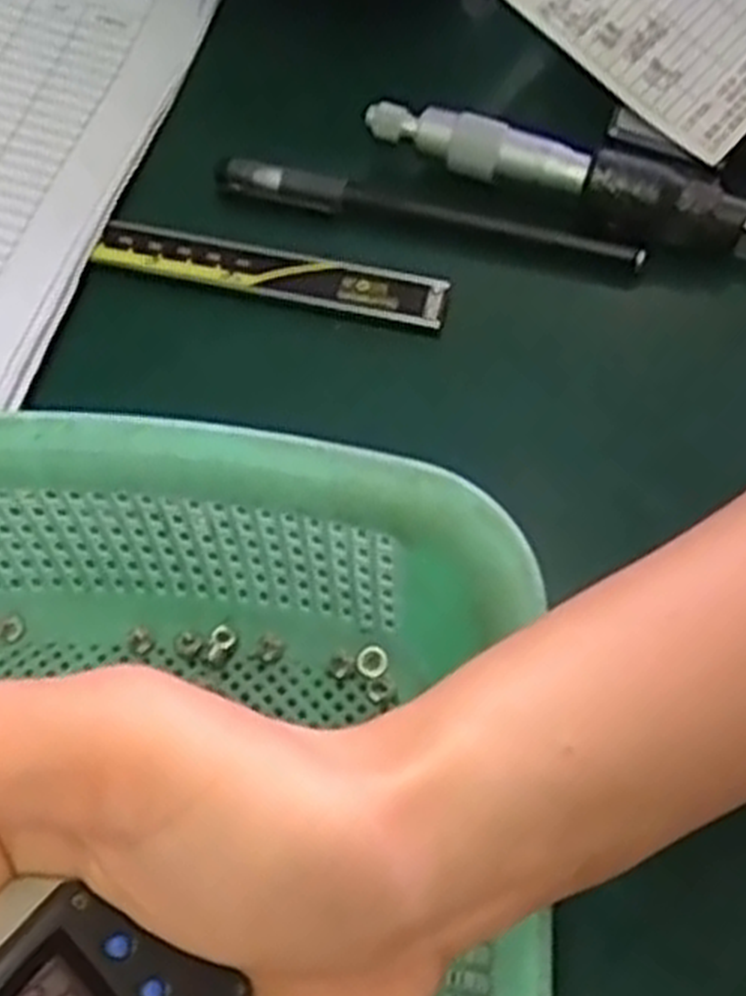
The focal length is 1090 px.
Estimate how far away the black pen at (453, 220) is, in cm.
35.0
